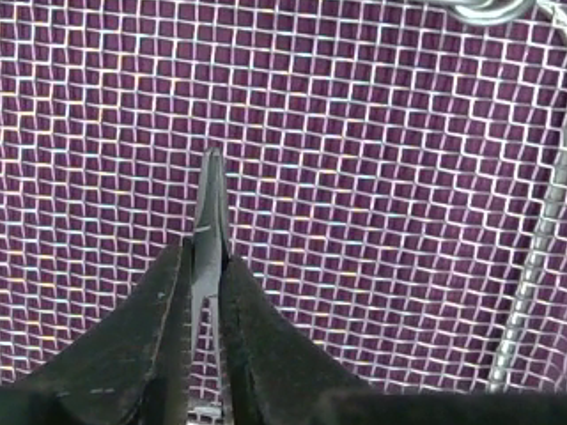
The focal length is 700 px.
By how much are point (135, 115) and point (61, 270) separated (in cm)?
5.8

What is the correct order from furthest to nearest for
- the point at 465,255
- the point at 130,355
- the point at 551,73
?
the point at 465,255 > the point at 551,73 > the point at 130,355

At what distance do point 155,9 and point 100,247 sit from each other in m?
0.073

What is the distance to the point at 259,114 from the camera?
18.8cm

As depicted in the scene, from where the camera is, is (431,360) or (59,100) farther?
(431,360)

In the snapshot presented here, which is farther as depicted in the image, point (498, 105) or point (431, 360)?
point (431, 360)

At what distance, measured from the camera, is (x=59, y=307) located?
8.59 inches

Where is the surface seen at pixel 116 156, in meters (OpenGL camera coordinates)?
(-0.047, 0.016, -0.192)

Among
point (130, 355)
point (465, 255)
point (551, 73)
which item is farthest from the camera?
point (465, 255)

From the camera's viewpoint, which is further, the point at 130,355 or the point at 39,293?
the point at 39,293

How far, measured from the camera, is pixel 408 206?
19.6 cm

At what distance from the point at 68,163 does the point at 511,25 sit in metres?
0.123

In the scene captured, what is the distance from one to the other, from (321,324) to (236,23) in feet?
0.310

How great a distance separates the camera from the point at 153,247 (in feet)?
0.678

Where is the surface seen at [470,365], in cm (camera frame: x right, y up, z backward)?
(5.6, -4.6, -21.8)

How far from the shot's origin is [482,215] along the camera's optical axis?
0.196 meters

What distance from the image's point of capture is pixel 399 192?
19.6 centimetres

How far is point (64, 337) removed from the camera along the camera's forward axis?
0.223m

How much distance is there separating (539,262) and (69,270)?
0.450 feet

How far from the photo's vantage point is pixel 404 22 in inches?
6.87

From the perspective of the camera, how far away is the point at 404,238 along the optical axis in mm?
200

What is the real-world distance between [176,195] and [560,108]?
0.343ft

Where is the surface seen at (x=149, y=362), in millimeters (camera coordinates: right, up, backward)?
(-17, -18, -85)
